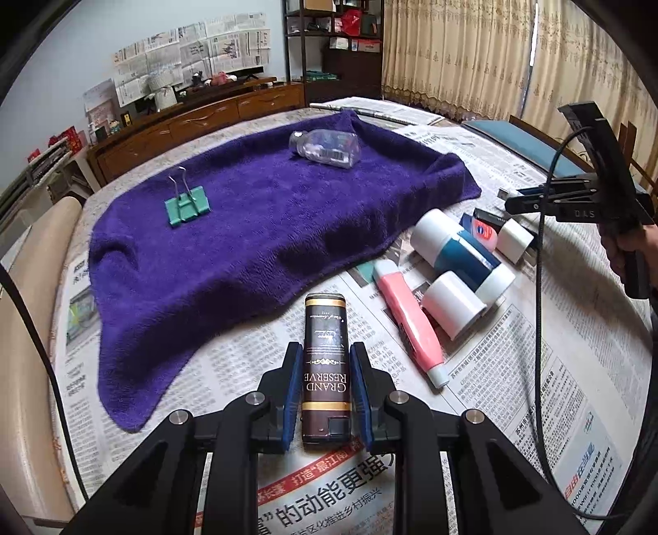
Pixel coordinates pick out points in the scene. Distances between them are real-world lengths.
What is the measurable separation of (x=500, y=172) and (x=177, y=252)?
16.88 inches

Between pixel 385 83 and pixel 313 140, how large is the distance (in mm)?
2879

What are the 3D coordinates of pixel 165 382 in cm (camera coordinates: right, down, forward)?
(-9.5, 5.7, 12.2)

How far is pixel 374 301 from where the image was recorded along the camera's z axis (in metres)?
0.158

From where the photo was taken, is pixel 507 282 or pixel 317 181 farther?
pixel 317 181

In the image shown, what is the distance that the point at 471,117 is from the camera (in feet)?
5.476

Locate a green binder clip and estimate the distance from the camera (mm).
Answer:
[187,208], 207 mm

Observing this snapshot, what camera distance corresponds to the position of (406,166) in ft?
0.861

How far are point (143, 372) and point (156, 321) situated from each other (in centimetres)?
3.5

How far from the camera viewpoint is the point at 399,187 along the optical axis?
0.571ft

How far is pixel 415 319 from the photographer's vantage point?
0.447 ft

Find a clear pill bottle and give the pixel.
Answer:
[325, 150]

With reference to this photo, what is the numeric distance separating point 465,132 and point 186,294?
58.8 cm

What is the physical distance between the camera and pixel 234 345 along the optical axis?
0.460 feet

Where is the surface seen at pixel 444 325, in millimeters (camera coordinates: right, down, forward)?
(68, 22, 133)

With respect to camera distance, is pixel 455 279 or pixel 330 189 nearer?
pixel 455 279

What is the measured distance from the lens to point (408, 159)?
259 mm

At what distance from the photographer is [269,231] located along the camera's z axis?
19.5 centimetres

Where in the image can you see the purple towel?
(247, 230)

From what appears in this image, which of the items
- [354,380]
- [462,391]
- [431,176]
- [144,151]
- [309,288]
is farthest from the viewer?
[144,151]

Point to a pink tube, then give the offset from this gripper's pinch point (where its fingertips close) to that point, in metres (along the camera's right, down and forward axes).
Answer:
[407, 325], offset (0.046, -0.013, 0.005)
